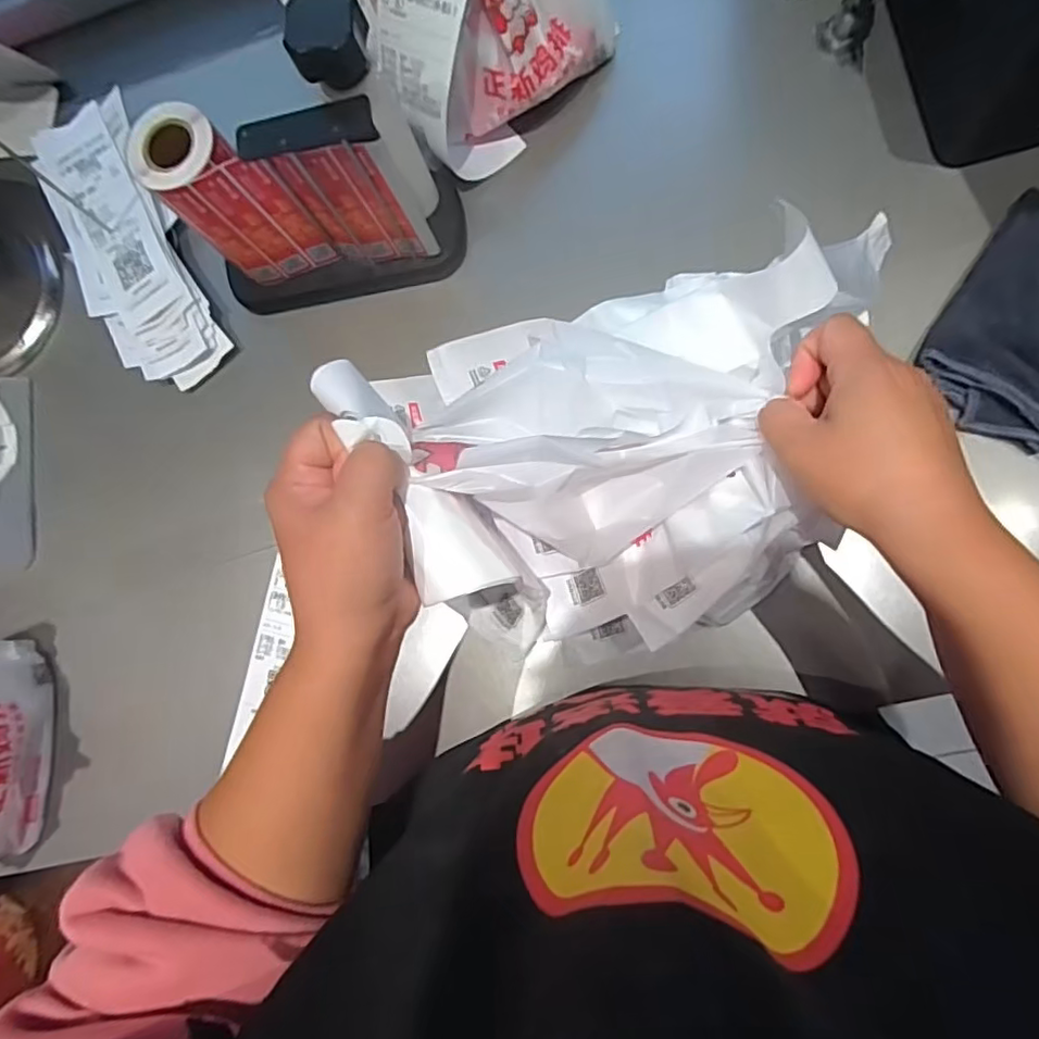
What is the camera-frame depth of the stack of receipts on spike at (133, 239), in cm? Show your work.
Edge pixels: (68, 122), (189, 391)
Actual size across the line of sight ≈ 23.1 cm
Size in the image = √((189 − 68)² + (391 − 122)²) = 295 px
Focal length ≈ 650 px
Depth = focal length × actual size ÷ size in the image = 650 × 23.1 ÷ 295 = 50.9 cm
